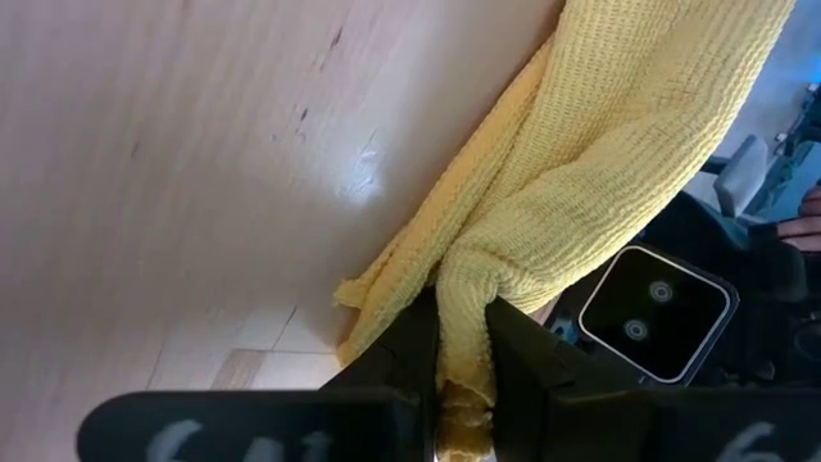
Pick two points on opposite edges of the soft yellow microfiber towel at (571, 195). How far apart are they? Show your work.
Actual size ~ 4.7 cm
Opposite edges: (480, 127), (629, 239)
Size in the image = sqrt((629 - 480)**2 + (239 - 127)**2) = 186 px
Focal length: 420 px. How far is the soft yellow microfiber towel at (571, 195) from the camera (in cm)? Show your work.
Depth = focal length * actual size / size in the image = 420 * 4.7 / 186 = 10.6 cm
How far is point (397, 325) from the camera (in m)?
0.082
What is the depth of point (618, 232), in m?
0.103
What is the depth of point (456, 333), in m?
0.090
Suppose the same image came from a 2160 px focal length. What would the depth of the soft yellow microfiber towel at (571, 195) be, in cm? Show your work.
Depth = focal length * actual size / size in the image = 2160 * 4.7 / 186 = 54.6 cm
